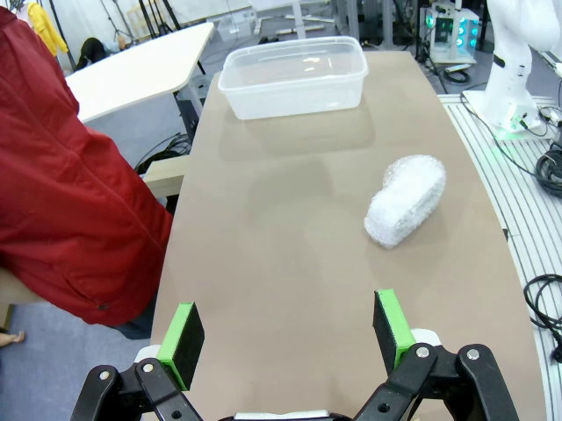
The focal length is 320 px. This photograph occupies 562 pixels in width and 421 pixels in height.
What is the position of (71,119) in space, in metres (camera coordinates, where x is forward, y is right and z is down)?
(0.460, -0.372, -0.169)

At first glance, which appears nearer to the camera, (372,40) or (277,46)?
(277,46)

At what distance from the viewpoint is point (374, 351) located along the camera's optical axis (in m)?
0.400

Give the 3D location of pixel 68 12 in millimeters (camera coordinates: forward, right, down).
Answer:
(2885, -2808, -2667)

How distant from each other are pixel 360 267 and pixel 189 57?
978mm

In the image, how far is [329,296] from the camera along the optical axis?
46.0cm

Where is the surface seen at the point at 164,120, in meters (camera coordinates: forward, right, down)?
(2.388, -0.954, -0.768)

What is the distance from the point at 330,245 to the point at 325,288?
0.248 ft

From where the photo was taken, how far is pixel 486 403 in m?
0.066

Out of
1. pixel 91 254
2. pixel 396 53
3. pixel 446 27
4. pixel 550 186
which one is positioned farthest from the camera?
pixel 446 27

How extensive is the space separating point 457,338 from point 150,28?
11.880 ft

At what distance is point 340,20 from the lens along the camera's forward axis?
260.3 centimetres

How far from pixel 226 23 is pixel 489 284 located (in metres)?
3.701

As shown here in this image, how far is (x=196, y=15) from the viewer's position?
10.789ft

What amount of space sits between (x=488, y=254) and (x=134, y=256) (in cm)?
65.2

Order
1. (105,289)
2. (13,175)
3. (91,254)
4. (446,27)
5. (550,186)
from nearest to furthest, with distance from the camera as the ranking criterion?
(13,175), (91,254), (105,289), (550,186), (446,27)

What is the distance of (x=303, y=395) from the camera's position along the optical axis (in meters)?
0.382

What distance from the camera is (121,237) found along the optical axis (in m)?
0.557

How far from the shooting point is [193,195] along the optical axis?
622mm

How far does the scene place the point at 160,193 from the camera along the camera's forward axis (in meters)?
1.712

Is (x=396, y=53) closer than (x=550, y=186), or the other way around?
(x=550, y=186)

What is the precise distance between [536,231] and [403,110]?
0.431 metres

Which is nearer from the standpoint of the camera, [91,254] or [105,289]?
[91,254]
